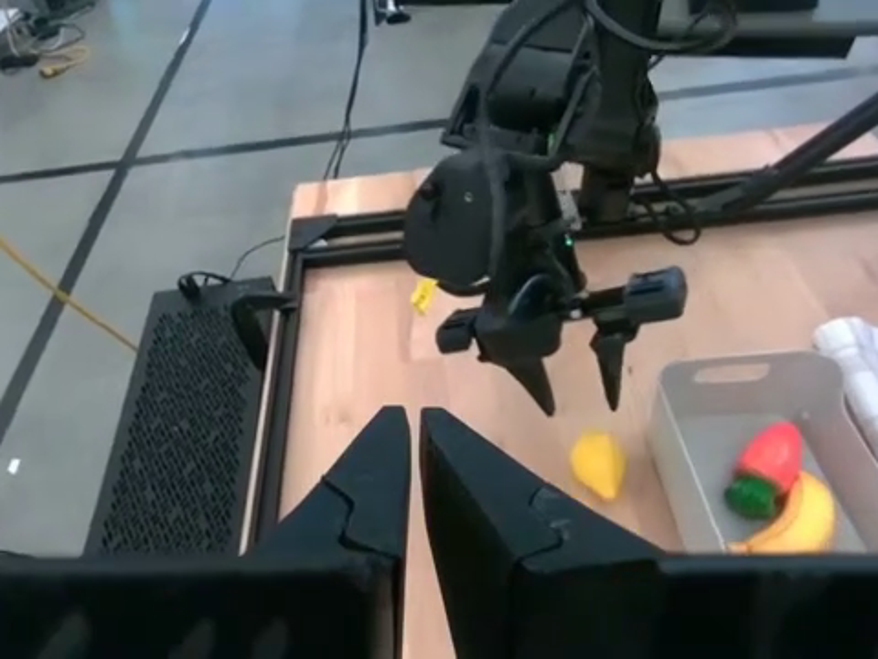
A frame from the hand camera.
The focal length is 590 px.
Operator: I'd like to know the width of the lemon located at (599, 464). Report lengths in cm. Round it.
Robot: 4
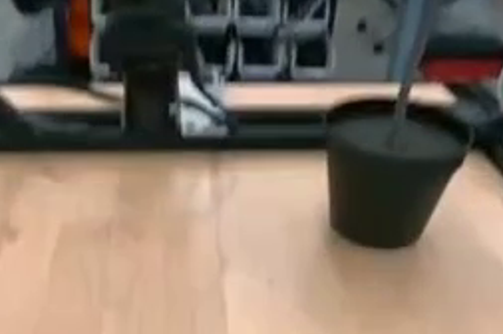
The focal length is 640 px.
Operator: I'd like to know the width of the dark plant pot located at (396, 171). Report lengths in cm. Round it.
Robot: 10
